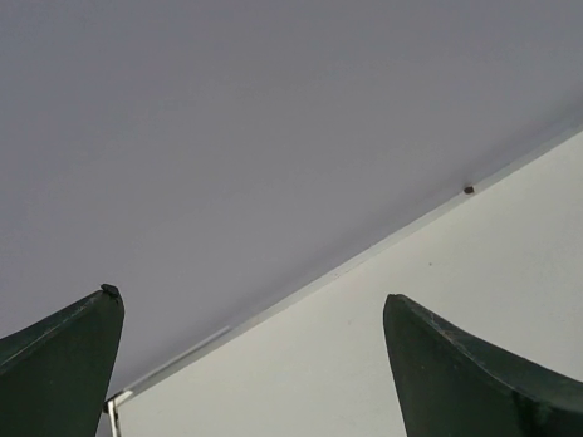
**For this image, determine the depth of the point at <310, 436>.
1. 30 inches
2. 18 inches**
2.

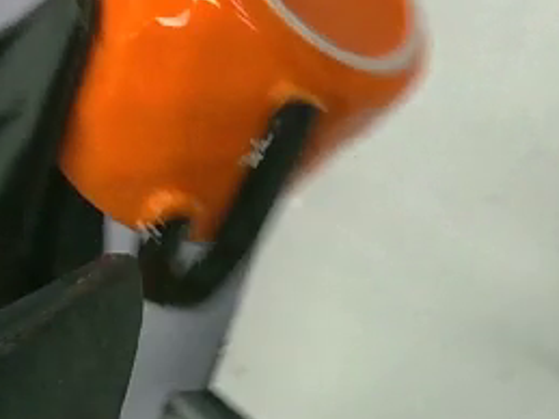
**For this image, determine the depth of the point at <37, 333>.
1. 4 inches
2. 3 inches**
1.

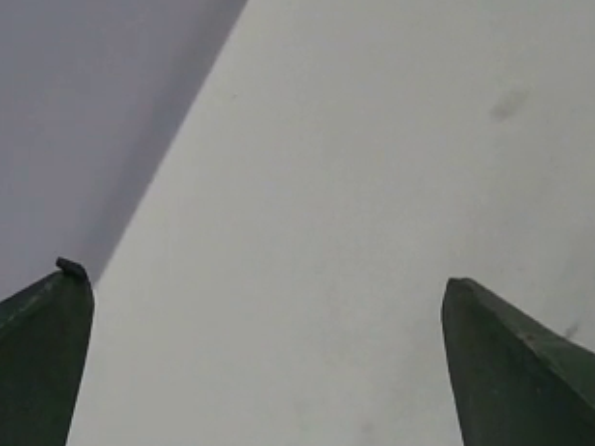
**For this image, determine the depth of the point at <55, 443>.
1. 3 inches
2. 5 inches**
2.

